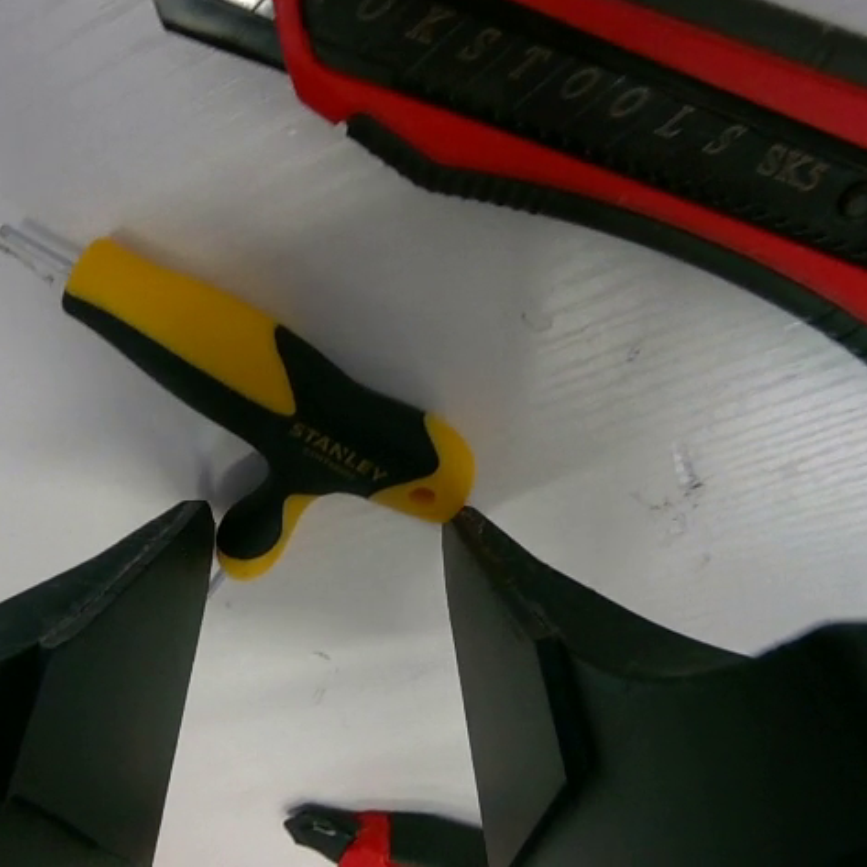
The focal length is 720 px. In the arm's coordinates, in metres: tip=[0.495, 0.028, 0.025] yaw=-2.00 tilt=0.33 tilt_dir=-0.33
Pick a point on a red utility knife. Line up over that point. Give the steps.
Red utility knife: at (636, 116)
Spot straight below the gripper: (328, 517)
Error right in the picture ≈ 0.041 m
Error up in the picture ≈ 0.080 m
Picture right, in the arm's axes = (cos(yaw), sin(yaw)) = (cos(-2.00), sin(-2.00)) = (-0.416, -0.909)
Picture up, in the arm's axes = (-sin(yaw), cos(yaw)) = (0.909, -0.416)
Move = error right · picture right + error up · picture up = 0.041 · (-0.416, -0.909) + 0.080 · (0.909, -0.416) = (0.056, -0.071) m
New position = tip + move = (0.495, 0.028) + (0.056, -0.071) = (0.551, -0.043) m
Distance to move = √(0.056² + (-0.071)²) = 0.090 m
Already lined up (within 0.02 m)? 0.090 ≥ 0.02, so no
